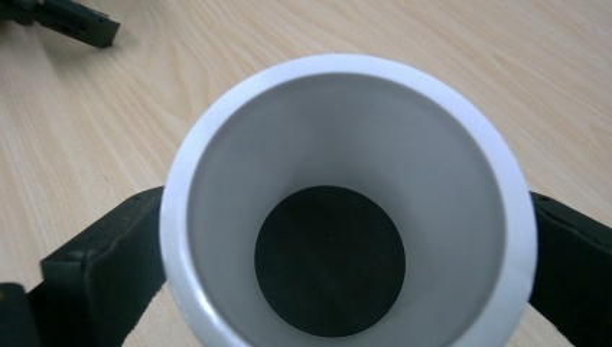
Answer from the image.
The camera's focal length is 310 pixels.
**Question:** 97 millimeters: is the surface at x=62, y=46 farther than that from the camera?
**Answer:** yep

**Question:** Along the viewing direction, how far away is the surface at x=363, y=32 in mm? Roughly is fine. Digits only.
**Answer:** 225

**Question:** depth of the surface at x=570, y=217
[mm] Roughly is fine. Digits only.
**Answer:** 65

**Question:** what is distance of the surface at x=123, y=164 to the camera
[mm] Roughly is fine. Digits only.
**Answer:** 187

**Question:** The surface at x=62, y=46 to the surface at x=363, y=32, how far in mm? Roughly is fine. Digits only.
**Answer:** 219

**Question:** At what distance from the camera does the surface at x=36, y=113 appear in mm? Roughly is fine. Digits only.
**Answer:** 204

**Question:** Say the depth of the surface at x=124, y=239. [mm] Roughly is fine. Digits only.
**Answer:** 61

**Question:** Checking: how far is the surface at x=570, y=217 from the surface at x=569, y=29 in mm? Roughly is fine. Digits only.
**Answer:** 232

